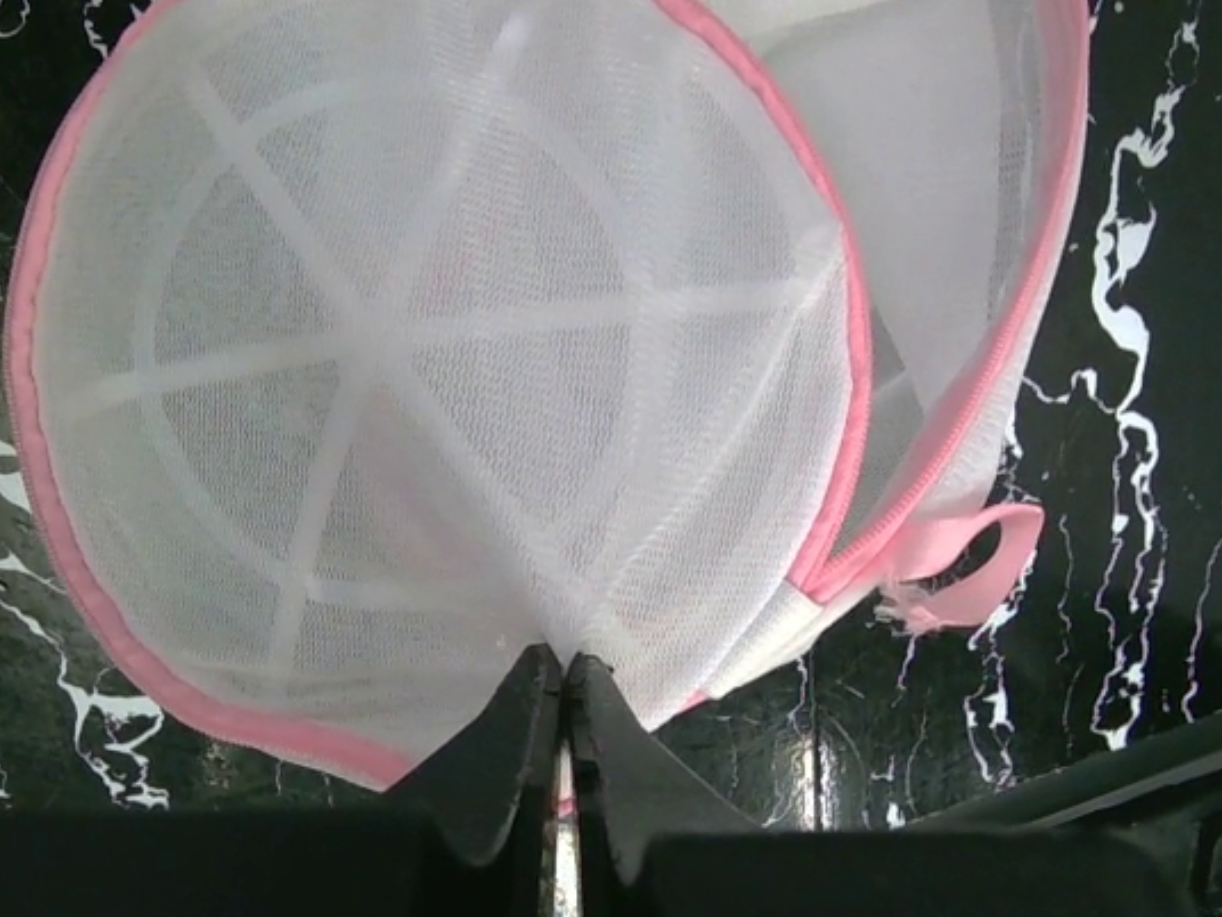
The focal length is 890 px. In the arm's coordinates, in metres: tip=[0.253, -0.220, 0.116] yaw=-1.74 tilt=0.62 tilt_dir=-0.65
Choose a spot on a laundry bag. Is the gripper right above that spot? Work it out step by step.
Laundry bag: pixel (457, 329)
Going straight down, the gripper lands at: (451, 502)
Error right in the picture ≈ -0.014 m
Error up in the picture ≈ 0.053 m
Picture right, in the arm's axes = (cos(yaw), sin(yaw)) = (cos(-1.74), sin(-1.74)) = (-0.168, -0.986)
Picture up, in the arm's axes = (-sin(yaw), cos(yaw)) = (0.986, -0.168)
Move = error right × picture right + error up × picture up = -0.014 × (-0.168, -0.986) + 0.053 × (0.986, -0.168) = (0.055, 0.005) m
Goal = tip + move = (0.253, -0.220) + (0.055, 0.005) = (0.308, -0.215) m
Length of the move = √(0.055² + 0.005²) = 0.055 m
Lined up (within 0.02 m)? 0.055 ≥ 0.02, so no
